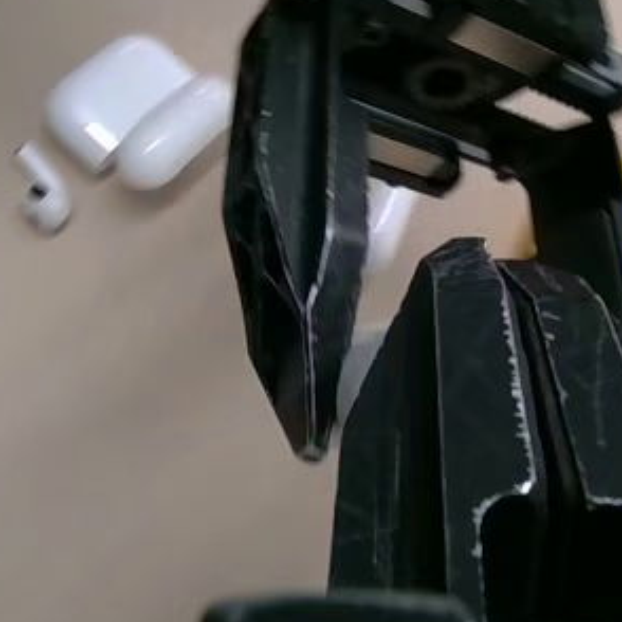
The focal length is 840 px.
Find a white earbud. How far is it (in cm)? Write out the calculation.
Location: (193, 117)
Edges: (152, 108), (196, 156)
Span in pixels = √((196 - 152)² + (156 - 108)²) = 65 px
Actual span ≈ 2.3 cm
Depth = focal length · actual span / span in pixels = 840 · 2.3 / 65 = 29.7 cm
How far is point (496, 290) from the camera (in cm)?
7.6
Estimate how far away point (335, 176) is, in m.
0.126
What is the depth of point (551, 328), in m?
0.074
